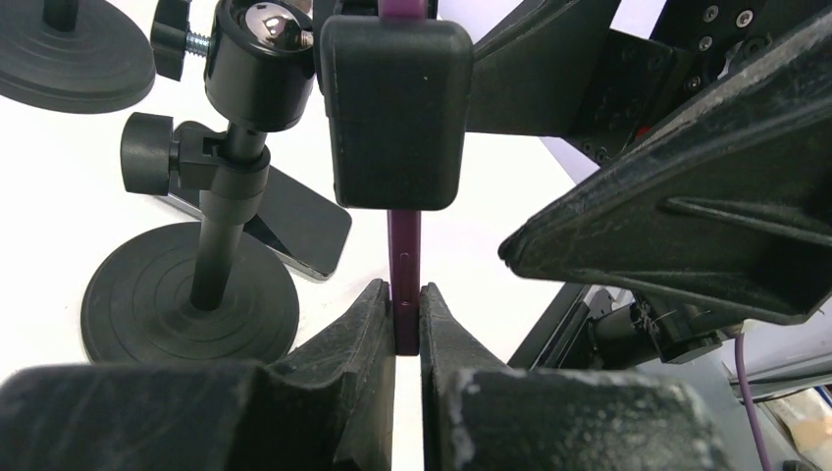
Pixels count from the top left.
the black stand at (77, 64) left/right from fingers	Left by 222mm
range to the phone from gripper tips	200mm
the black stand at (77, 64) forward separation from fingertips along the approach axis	178mm
